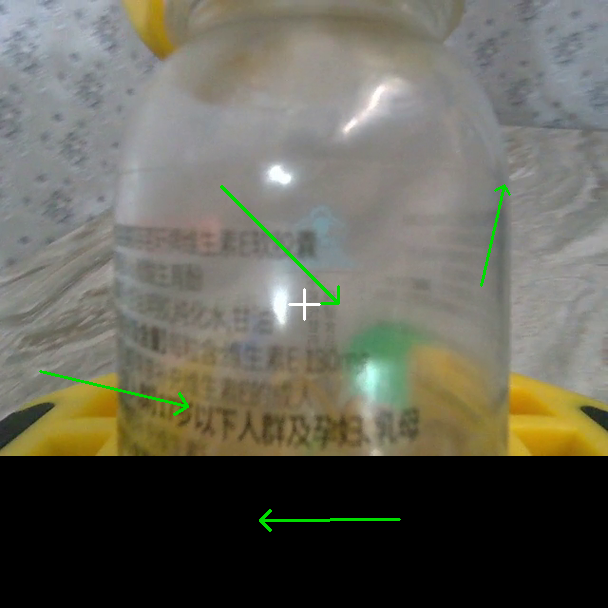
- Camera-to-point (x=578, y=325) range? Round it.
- 28 centimeters
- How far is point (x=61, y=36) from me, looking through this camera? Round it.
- 49 centimeters
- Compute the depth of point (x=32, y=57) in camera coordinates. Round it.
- 47 centimeters
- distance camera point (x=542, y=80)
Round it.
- 60 centimeters
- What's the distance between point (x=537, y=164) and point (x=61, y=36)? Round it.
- 65 centimeters
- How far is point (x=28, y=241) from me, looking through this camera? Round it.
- 51 centimeters
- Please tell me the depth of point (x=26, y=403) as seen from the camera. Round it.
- 30 centimeters
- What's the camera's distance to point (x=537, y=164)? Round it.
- 48 centimeters
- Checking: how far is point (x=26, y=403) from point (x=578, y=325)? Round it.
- 43 centimeters
